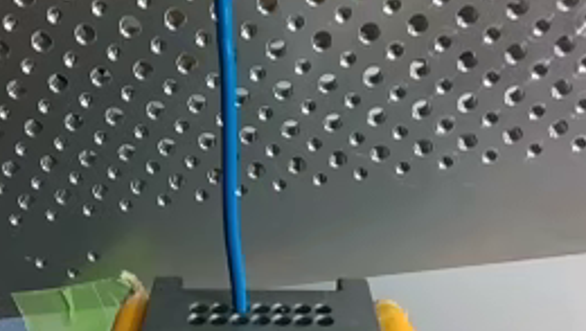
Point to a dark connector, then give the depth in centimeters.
x=262, y=320, 11.8 cm
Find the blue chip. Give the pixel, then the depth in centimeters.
There isn't a blue chip in this view.
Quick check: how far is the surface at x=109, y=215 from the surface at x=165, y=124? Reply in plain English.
Looks like 6.3 cm.
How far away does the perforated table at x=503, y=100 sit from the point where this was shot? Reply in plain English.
31.4 cm or so.
